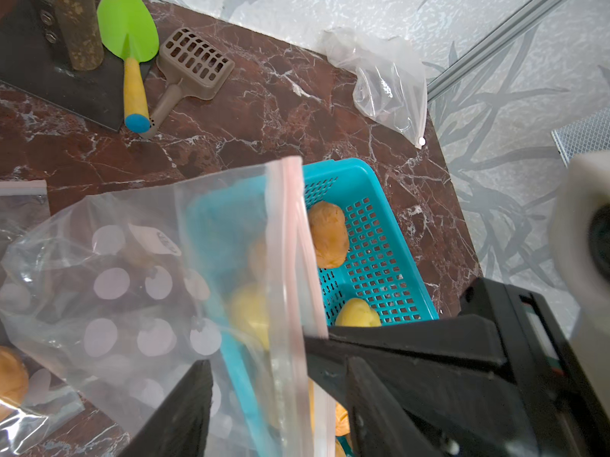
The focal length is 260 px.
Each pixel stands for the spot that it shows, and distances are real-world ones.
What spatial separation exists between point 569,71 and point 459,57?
221 mm

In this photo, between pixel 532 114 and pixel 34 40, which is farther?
pixel 532 114

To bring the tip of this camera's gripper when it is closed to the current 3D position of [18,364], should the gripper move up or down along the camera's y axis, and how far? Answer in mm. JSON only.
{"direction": "down", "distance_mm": 48}

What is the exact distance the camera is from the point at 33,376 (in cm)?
20.0

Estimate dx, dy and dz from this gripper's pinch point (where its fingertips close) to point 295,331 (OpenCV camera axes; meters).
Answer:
(0.005, -0.009, 0.014)

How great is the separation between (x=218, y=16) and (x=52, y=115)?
31.7 centimetres

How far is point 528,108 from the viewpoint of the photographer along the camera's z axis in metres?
0.635

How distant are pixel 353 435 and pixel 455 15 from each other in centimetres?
76.8

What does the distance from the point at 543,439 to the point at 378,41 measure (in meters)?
0.627

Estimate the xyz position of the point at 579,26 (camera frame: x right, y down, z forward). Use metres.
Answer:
(0.540, -0.376, 0.568)

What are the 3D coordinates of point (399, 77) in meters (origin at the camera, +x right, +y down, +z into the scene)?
(0.173, -0.265, 0.497)

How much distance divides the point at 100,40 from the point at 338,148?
0.377 meters

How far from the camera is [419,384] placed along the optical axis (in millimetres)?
97

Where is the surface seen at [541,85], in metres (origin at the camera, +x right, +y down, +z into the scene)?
(0.512, -0.294, 0.615)

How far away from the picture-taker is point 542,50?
2.007 feet

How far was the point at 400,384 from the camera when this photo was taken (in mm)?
98

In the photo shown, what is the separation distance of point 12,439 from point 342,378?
0.268m

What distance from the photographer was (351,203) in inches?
14.81

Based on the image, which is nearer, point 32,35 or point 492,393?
point 492,393

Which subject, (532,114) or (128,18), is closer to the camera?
(128,18)

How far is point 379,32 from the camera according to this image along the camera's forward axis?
57.0 cm

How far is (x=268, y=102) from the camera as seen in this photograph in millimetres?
429

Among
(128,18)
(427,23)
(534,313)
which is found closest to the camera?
(534,313)

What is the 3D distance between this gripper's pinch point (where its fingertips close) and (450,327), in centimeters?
7.2

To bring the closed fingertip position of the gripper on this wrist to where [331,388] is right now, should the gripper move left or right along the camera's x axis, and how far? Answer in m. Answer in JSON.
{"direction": "right", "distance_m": 0.022}

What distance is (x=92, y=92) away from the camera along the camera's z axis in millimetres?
279

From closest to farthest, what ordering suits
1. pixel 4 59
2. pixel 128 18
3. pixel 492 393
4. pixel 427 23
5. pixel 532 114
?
pixel 492 393 < pixel 4 59 < pixel 128 18 < pixel 427 23 < pixel 532 114
